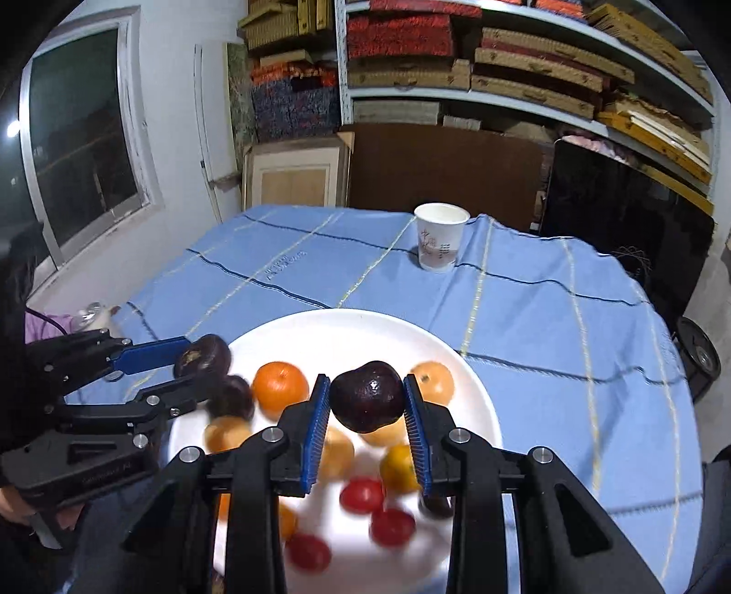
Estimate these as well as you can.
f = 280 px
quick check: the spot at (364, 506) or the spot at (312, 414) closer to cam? the spot at (312, 414)
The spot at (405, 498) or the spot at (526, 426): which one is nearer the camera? the spot at (405, 498)
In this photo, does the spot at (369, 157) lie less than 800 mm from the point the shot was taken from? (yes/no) no
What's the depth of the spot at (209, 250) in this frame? 465 mm
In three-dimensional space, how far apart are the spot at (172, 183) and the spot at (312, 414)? 1461 mm
